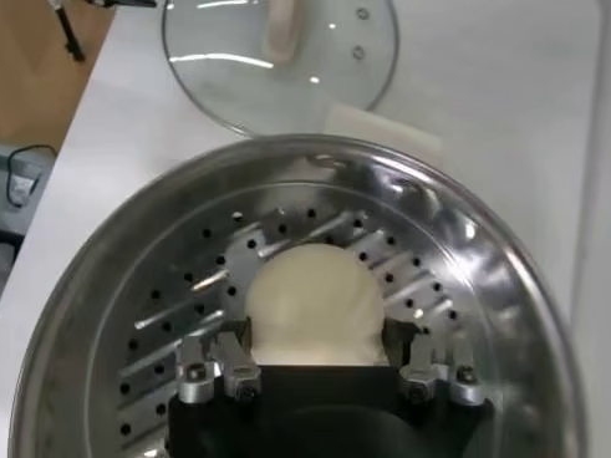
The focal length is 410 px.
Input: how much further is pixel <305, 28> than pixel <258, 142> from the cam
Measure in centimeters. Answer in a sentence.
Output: It's 25.8 cm farther away.
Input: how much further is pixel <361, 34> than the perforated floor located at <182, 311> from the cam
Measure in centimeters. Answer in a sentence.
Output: It's 21.7 cm farther away.
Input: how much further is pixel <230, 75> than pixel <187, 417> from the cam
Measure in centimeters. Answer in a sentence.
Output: It's 33.6 cm farther away.
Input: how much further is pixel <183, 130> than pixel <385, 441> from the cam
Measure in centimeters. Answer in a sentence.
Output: It's 33.6 cm farther away.
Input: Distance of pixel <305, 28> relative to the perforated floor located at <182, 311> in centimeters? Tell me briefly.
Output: Somewhere around 37.7 cm.
